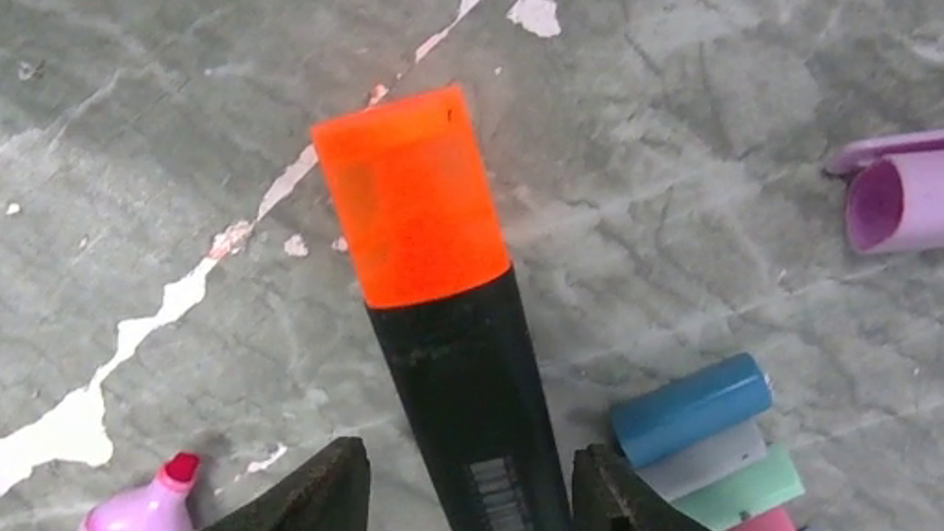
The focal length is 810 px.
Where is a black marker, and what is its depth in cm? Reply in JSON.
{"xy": [480, 441], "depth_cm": 14.9}
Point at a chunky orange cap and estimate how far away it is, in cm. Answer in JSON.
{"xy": [415, 197], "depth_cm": 12.9}
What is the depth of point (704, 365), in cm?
16.3
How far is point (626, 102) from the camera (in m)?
0.142
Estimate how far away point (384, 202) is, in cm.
13.0
